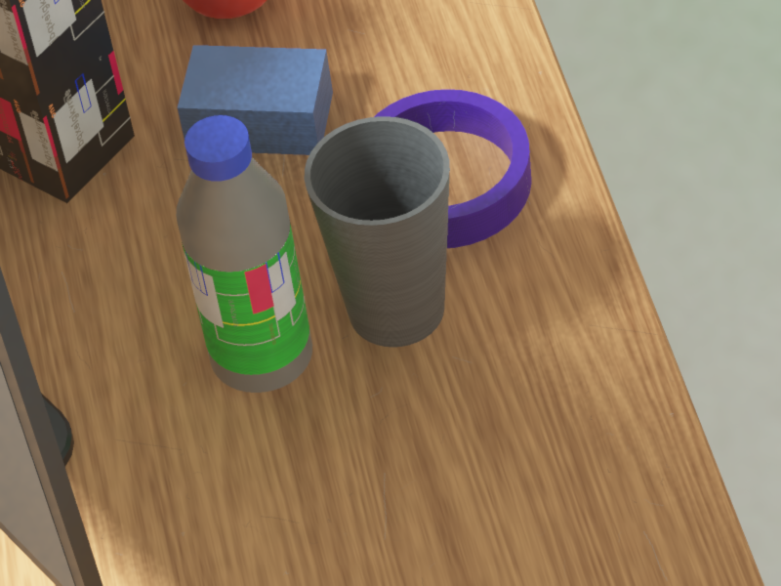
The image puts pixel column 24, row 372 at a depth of 97 cm.
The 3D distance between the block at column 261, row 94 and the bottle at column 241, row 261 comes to 19 cm.
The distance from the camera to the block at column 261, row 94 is 139 cm.
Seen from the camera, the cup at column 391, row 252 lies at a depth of 125 cm.
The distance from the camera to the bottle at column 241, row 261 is 123 cm.
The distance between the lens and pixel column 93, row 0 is 134 cm.
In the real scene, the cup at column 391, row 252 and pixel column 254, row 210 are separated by 7 cm, point to point.
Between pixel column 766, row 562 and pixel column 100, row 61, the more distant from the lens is pixel column 766, row 562.
